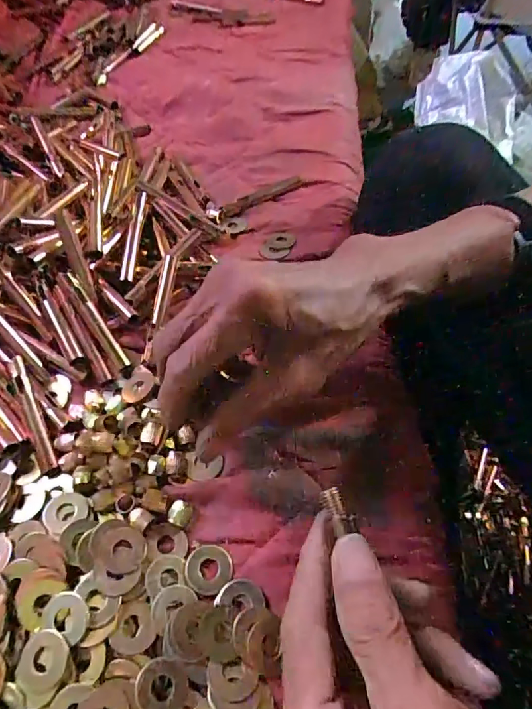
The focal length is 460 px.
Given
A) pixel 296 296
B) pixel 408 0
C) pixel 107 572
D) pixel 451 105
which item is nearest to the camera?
pixel 296 296

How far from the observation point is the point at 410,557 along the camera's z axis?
26.1cm

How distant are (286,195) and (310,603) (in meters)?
0.351

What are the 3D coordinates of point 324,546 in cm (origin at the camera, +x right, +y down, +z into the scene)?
(2.5, 8.3, 20.2)

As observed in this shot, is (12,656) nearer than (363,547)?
No

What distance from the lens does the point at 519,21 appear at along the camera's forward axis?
102.8 cm

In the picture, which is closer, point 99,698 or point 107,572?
point 99,698

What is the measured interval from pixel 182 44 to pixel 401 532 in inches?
25.24

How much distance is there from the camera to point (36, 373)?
319 millimetres

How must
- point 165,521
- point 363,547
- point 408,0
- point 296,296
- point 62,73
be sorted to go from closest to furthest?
point 363,547
point 296,296
point 165,521
point 62,73
point 408,0

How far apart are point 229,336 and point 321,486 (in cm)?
12.2

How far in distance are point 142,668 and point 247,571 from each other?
66mm

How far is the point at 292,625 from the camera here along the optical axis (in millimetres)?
182

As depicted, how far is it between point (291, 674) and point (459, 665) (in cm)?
6.8

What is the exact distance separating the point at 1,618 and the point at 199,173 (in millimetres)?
396

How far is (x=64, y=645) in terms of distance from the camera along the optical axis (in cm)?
22.0

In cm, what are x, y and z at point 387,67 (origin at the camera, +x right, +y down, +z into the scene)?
(37.1, -87.9, 142.0)

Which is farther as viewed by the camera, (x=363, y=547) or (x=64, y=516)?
(x=64, y=516)

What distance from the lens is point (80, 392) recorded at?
325 millimetres

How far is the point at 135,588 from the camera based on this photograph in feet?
0.785

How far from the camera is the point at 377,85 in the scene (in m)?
1.432

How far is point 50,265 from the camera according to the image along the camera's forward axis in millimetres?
330

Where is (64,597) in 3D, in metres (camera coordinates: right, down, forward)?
(-0.102, 0.122, 0.230)
